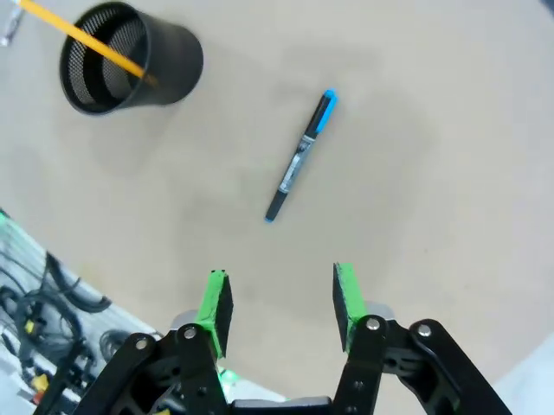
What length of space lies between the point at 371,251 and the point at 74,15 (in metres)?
0.406

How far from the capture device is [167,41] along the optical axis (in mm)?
184

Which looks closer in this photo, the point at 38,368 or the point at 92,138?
the point at 92,138

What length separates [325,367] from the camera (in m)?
0.373

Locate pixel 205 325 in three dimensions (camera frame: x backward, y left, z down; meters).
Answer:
(-0.104, 0.025, 0.039)

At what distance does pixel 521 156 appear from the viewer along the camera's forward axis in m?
0.245

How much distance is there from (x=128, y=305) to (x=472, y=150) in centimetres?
43.7

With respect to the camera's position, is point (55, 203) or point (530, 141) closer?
point (530, 141)

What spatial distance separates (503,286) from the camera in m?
0.302

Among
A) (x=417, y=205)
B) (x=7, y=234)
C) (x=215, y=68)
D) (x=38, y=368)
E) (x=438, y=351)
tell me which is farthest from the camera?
(x=38, y=368)

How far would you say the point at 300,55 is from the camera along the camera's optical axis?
0.793 ft

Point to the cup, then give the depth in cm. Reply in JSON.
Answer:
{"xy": [177, 65], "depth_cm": 20.6}

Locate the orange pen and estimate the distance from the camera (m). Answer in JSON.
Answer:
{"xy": [81, 38], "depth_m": 0.159}

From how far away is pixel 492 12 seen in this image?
19.7 cm

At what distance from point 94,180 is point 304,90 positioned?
0.792 ft

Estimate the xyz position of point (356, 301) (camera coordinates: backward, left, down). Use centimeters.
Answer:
(-11.4, -3.0, 3.3)

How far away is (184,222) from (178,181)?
0.044 m

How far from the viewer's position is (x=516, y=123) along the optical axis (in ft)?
0.768

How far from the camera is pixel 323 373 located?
378 millimetres
